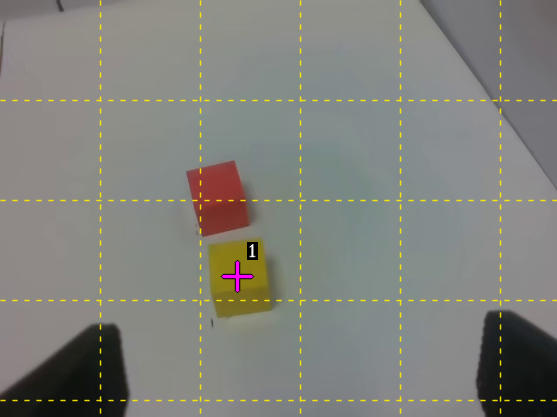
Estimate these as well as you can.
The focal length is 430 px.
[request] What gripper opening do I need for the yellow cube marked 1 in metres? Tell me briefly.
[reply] About 0.044 metres across.
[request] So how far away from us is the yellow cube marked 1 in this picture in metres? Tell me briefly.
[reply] The camera is 0.339 metres from the yellow cube marked 1.
